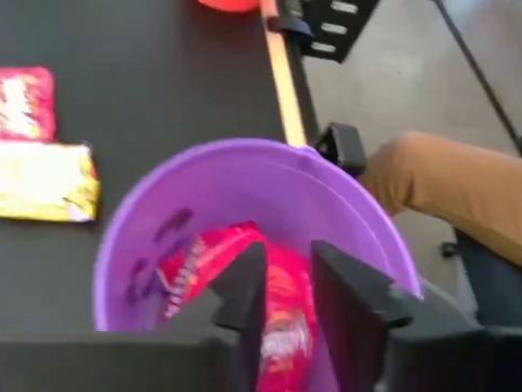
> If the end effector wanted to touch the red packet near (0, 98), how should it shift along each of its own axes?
218 millimetres left, 35 millimetres up, 200 millimetres forward
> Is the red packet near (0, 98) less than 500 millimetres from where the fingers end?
yep
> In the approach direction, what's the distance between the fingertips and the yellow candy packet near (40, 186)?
141 millimetres
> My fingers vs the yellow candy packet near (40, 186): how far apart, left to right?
162 millimetres left
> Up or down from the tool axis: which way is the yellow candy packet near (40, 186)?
down
